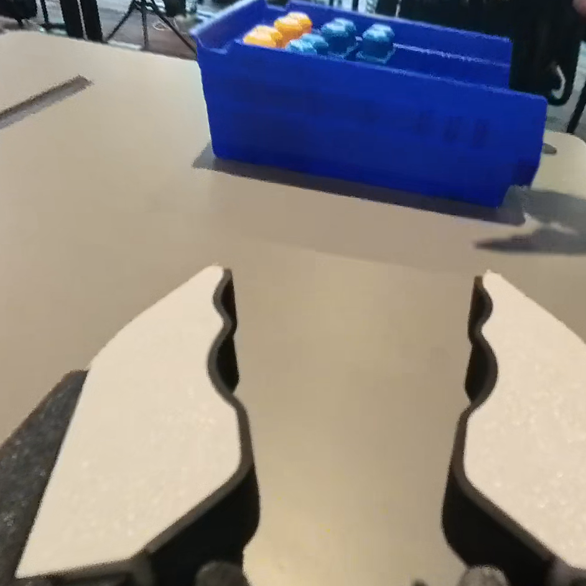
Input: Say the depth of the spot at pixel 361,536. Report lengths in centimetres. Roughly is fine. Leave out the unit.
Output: 20
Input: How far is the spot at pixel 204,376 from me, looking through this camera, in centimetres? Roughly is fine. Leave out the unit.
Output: 9
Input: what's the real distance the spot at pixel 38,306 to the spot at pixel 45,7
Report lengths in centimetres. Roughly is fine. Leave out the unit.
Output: 385
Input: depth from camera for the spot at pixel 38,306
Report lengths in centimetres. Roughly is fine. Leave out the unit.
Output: 30
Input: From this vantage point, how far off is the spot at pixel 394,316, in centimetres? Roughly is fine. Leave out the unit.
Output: 31
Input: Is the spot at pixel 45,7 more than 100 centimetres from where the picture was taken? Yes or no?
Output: Yes
